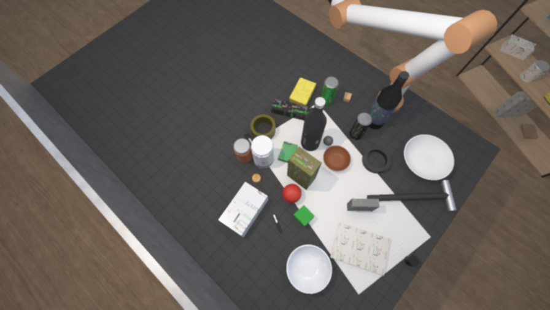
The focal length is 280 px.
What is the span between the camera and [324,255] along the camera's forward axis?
0.938 meters

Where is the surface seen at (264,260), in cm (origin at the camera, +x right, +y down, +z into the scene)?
(-3.5, 36.1, 97.5)

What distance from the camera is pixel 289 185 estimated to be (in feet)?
3.325

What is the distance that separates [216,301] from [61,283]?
1261mm

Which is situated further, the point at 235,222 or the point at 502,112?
the point at 502,112

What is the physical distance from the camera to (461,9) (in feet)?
7.192

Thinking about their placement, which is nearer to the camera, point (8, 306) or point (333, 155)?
point (333, 155)

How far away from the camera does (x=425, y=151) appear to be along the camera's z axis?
1.109 meters

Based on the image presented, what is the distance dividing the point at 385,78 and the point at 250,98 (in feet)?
1.966

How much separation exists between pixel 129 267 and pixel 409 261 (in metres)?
1.399

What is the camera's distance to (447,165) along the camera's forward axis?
3.475ft

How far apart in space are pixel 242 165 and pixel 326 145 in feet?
1.113

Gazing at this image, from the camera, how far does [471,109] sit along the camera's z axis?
1.867 meters

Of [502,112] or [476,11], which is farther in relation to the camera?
[502,112]

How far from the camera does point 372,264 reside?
0.951m

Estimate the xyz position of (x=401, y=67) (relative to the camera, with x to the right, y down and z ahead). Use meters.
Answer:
(0.438, -0.300, 0.981)

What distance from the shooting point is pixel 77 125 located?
46.43 inches
